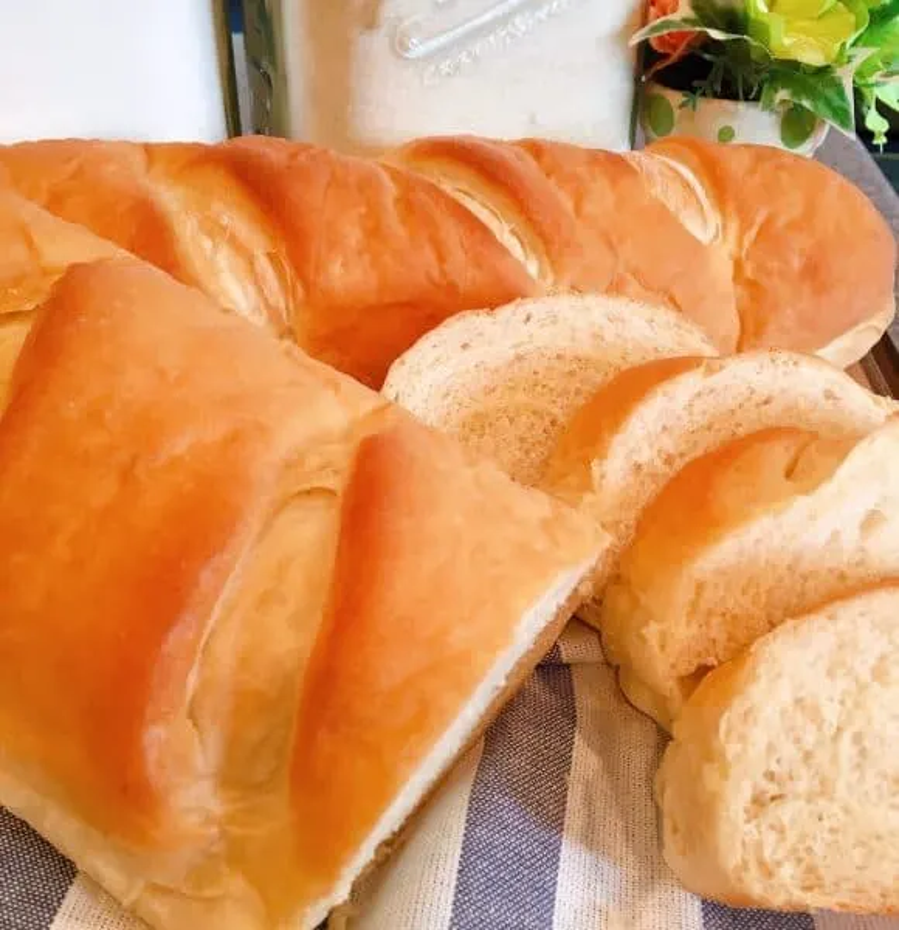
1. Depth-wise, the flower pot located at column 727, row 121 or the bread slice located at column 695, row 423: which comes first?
The bread slice.
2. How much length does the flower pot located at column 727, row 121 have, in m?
0.07 metres.
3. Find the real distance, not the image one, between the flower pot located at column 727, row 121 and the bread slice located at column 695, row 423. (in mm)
174 millimetres.
